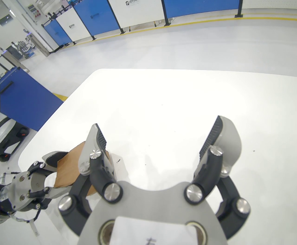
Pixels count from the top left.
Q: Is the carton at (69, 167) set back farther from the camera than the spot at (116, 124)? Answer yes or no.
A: no
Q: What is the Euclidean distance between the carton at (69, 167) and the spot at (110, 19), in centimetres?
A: about 457.9 cm
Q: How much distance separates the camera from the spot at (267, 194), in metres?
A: about 0.184 m
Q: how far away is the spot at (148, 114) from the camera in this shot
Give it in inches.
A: about 14.1 in
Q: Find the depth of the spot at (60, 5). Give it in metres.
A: about 3.498 m
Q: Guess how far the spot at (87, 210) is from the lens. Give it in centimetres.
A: about 6.5 cm
